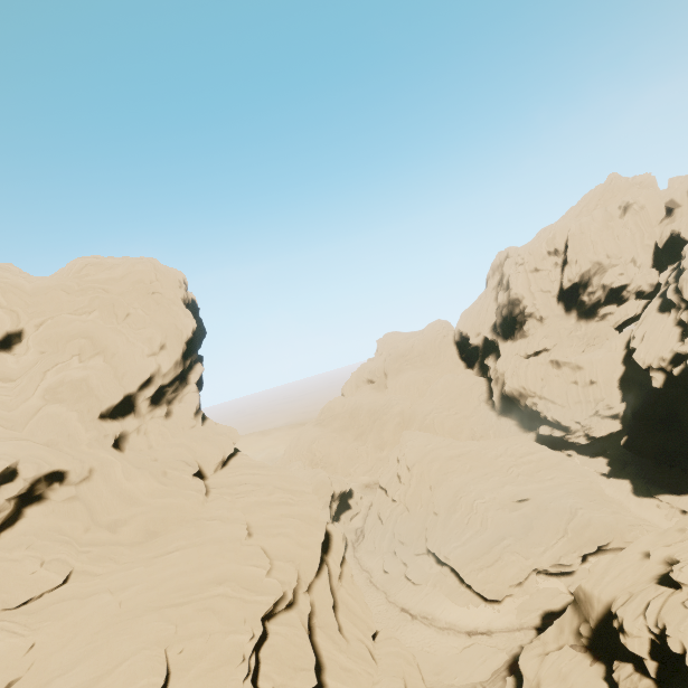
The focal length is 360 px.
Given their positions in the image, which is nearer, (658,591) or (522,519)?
(658,591)

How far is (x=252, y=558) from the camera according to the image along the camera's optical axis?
2266 centimetres

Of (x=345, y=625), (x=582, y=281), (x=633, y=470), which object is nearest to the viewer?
(x=345, y=625)

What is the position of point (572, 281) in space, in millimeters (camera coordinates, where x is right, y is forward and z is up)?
(39733, 62604, 10920)

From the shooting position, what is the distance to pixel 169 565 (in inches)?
846

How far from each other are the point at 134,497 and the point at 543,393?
206 feet

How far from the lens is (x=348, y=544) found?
176 feet

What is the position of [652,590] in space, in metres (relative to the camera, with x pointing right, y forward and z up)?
(17.23, 20.34, -13.75)

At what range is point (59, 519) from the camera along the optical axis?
2221 cm

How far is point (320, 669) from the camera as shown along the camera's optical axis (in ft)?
74.2

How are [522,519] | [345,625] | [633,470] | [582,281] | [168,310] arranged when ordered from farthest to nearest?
1. [582,281]
2. [633,470]
3. [522,519]
4. [168,310]
5. [345,625]

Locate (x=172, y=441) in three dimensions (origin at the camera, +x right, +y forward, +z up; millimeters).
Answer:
(-13979, 29182, -7937)

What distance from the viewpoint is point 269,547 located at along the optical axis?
963 inches

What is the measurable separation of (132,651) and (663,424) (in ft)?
217

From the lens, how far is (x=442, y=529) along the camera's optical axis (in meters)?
42.8

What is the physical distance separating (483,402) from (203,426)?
65.0 meters

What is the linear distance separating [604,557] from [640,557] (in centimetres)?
218

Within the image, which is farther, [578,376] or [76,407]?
[578,376]

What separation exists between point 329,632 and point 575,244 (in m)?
65.4

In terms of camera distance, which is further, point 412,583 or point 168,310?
point 412,583

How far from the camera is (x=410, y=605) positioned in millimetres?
38898

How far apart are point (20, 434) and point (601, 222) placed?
81.0 metres

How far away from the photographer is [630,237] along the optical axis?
63337 millimetres
